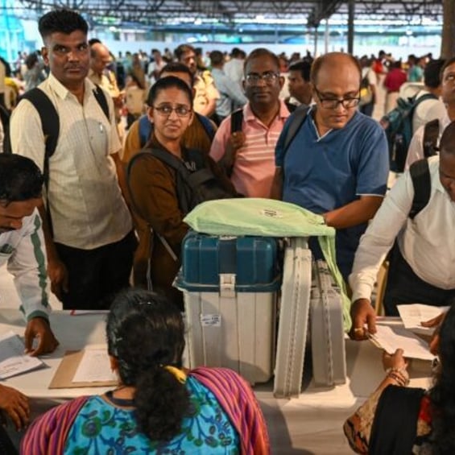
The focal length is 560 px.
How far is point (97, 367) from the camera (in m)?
1.500
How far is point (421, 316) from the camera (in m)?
1.623
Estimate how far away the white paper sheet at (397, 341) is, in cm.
150.8
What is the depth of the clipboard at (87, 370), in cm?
146.6
